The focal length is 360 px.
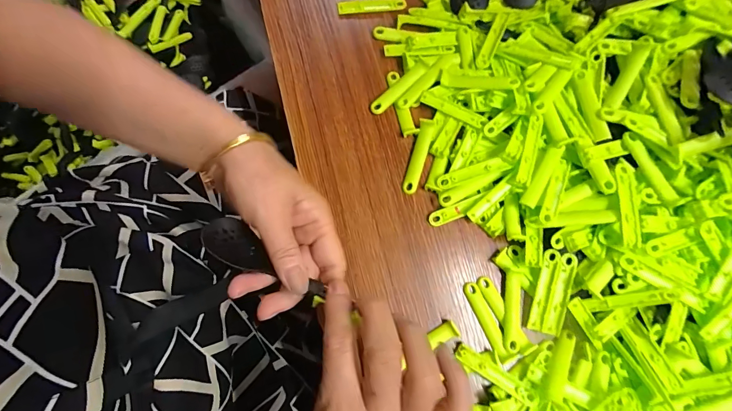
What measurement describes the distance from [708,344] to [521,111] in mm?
252

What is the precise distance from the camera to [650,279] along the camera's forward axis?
31.2 cm

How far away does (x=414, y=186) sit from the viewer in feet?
1.19

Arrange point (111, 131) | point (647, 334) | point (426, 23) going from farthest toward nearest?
point (426, 23) → point (647, 334) → point (111, 131)

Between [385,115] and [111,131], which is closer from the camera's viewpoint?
[111,131]

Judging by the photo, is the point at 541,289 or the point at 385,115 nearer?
the point at 541,289

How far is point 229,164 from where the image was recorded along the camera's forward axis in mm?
258

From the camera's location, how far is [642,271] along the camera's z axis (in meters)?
0.31

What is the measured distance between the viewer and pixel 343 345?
0.22 meters

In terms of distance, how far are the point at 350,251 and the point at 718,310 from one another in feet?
1.01

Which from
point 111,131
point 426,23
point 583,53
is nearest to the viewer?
point 111,131

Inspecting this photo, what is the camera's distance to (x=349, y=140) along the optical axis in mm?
374

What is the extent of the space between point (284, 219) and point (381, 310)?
94 mm

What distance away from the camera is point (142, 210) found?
42.3 centimetres

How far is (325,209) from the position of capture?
0.917ft

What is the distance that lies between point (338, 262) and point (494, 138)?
210 millimetres

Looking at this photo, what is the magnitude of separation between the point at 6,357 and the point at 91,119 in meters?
0.18

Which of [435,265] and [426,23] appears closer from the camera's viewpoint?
[435,265]

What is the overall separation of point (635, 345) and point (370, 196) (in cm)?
26.9

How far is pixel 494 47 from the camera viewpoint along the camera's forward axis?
15.29 inches

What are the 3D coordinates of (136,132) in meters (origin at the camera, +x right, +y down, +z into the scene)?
(-0.181, -0.057, 0.280)

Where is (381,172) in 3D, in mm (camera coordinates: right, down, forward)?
(15, -33, 367)

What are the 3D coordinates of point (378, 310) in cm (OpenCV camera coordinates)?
(0.8, 6.6, 22.5)
